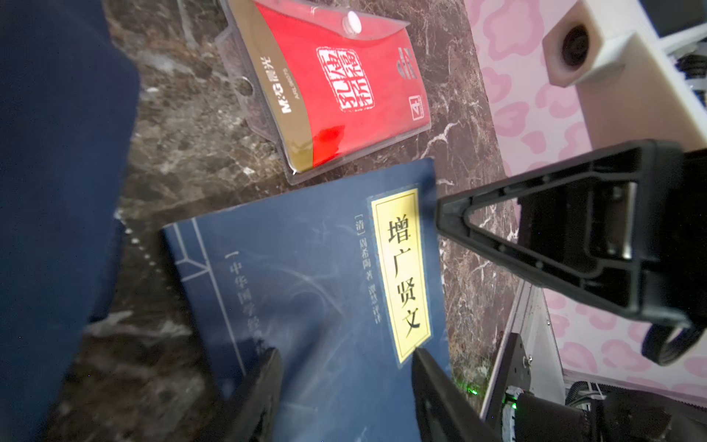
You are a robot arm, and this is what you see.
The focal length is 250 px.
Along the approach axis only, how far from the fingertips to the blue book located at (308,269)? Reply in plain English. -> The fingertips would come level with the blue book located at (308,269) after a forward move of 0.026 metres.
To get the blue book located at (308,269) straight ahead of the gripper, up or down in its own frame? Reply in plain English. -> For pointing at the blue book located at (308,269), the required vertical shift in the gripper's own frame is up.
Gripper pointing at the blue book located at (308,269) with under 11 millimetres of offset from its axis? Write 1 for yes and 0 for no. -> 0
